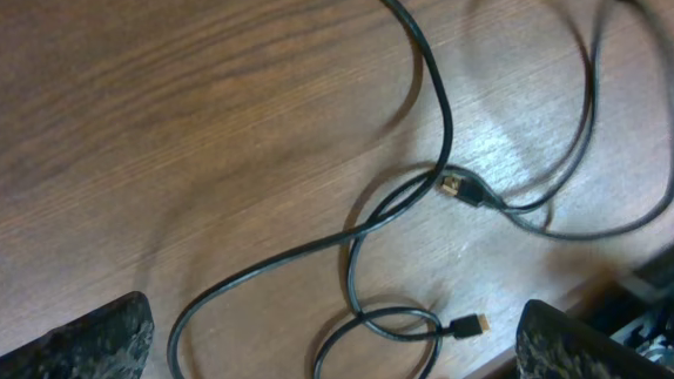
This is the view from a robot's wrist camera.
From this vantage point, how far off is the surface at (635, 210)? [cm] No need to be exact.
roughly 35 cm
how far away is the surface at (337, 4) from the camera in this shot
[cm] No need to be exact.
roughly 22 cm
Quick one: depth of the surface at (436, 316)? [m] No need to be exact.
roughly 0.30 m
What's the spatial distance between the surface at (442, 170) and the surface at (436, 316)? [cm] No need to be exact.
roughly 12 cm
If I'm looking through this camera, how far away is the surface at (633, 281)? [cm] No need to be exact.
roughly 37 cm
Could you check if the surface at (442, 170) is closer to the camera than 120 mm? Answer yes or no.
no
